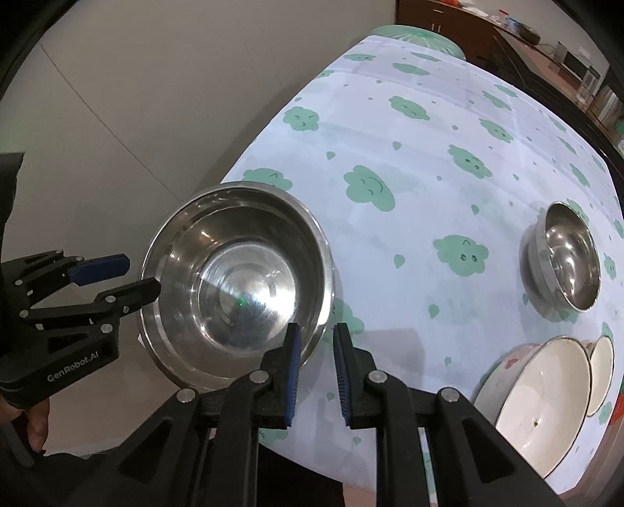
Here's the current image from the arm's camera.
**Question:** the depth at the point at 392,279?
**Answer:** 21.8 centimetres

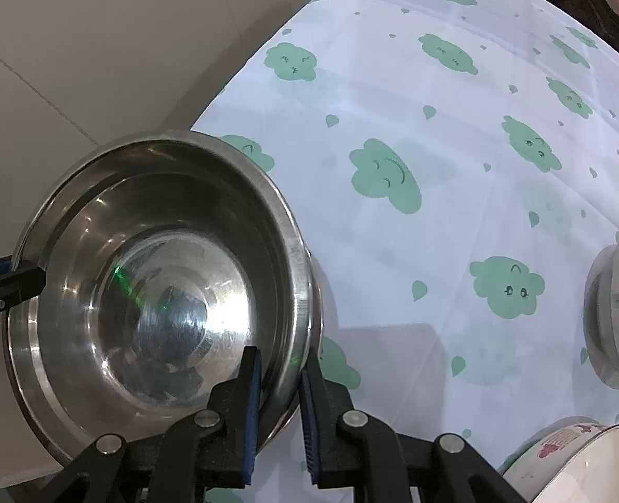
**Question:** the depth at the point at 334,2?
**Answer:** 30.2 centimetres

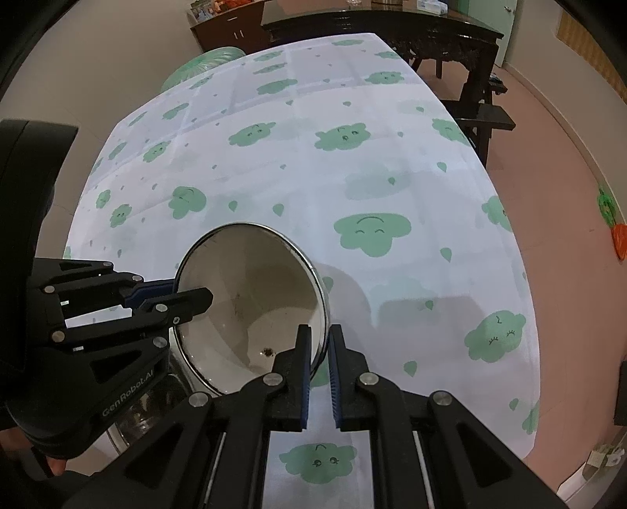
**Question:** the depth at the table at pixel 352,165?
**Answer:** 23.7 centimetres

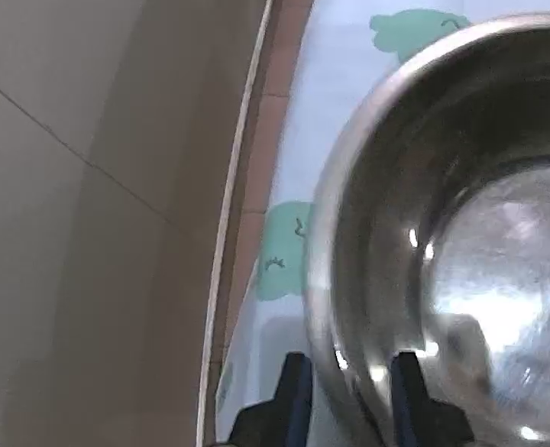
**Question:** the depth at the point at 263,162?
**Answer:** 106.6 centimetres

